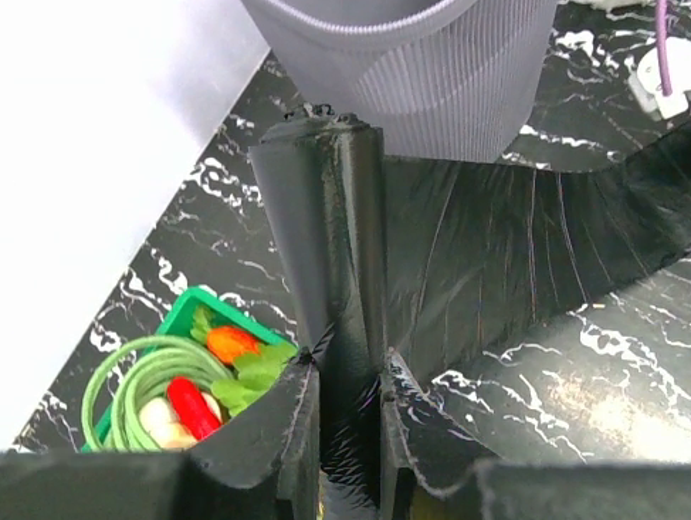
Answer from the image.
Query: From the camera, how far is the spot at (56,385)? Answer in cm. Just the number.
Result: 66.3
Query: Which of the spot at (410,130) or the spot at (73,279) is the shorter distance from the camera?
Result: spot at (410,130)
Query: Is the spot at (237,132) further away from the camera than the spot at (26,333)?
Result: Yep.
Query: Quick one: the spot at (429,257) nearer the lens than the spot at (471,46)?
Result: Nope.
Query: Could you work out the distance between the spot at (410,130) and the spot at (429,257)? Answer in cm. Just the number.
Result: 17.6
Query: How far off is the spot at (73,279) from the spot at (26,333)? Answer in cm. Just the number.
Result: 7.5
